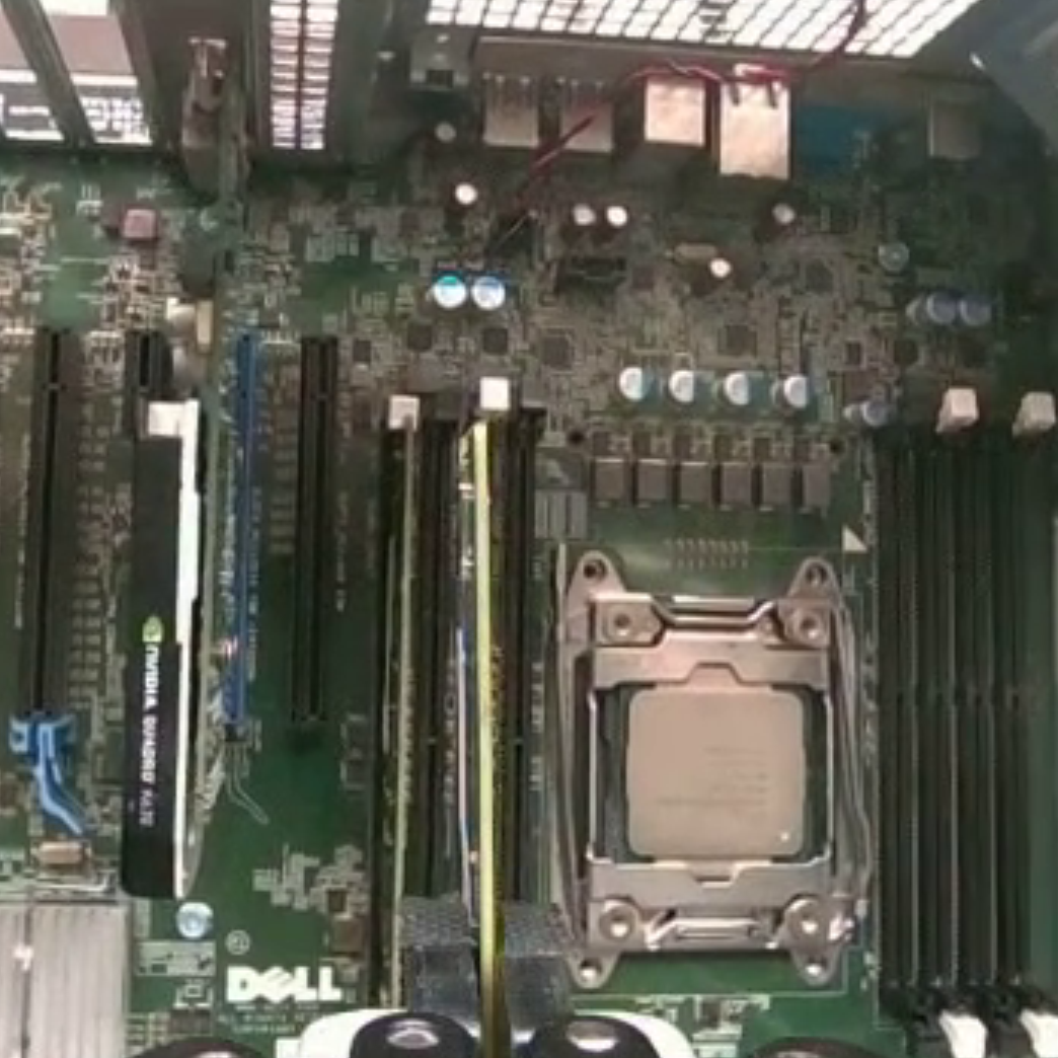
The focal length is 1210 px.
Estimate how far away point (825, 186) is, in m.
0.306
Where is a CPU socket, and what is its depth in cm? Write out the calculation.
Position in the image: (706, 758)
Opposite edges: (708, 600), (708, 950)
Apparent span = 950 - 600 = 350 px
Physical span ≈ 8.2 cm
Depth = focal length * physical span / apparent span = 1210 * 8.2 / 350 = 28.3 cm
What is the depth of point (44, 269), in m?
0.285
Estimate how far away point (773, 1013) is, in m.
0.288
